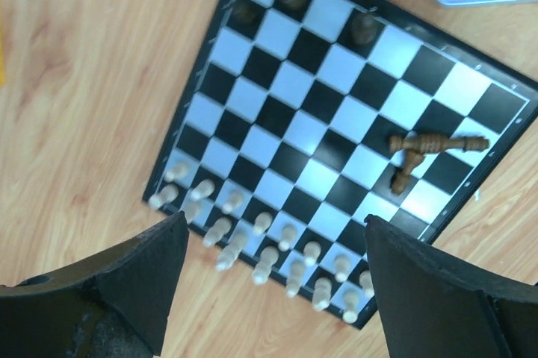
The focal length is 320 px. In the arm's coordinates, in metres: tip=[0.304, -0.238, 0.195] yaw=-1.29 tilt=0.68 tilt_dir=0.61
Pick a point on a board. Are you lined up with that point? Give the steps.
Board: pixel (298, 98)
Going straight down, the gripper lands at: (319, 158)
Offset right in the image ≈ -0.022 m
Offset up in the image ≈ 0.054 m
Image right, in the arm's axes = (cos(yaw), sin(yaw)) = (cos(-1.29), sin(-1.29)) = (0.277, -0.961)
Image up, in the arm's axes = (-sin(yaw), cos(yaw)) = (0.961, 0.277)
Move = offset right × image right + offset up × image up = -0.022 × (0.277, -0.961) + 0.054 × (0.961, 0.277) = (0.046, 0.036) m
Target = tip + move = (0.304, -0.238) + (0.046, 0.036) = (0.350, -0.202) m
Length of the move = √(0.046² + 0.036²) = 0.058 m
Lined up (within 0.02 m)? 0.058 ≥ 0.02, so no
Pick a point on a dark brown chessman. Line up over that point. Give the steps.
Dark brown chessman: pixel (428, 143)
Going straight down, the gripper lands at: (319, 158)
Offset right in the image ≈ 0.091 m
Offset up in the image ≈ 0.021 m
Image right, in the arm's axes = (cos(yaw), sin(yaw)) = (cos(-1.29), sin(-1.29)) = (0.277, -0.961)
Image up, in the arm's axes = (-sin(yaw), cos(yaw)) = (0.961, 0.277)
Move = offset right × image right + offset up × image up = 0.091 × (0.277, -0.961) + 0.021 × (0.961, 0.277) = (0.045, -0.082) m
Target = tip + move = (0.304, -0.238) + (0.045, -0.082) = (0.349, -0.320) m
Length of the move = √(0.045² + (-0.082)²) = 0.094 m
Lined up before moving (within 0.02 m)? 0.094 ≥ 0.02, so no
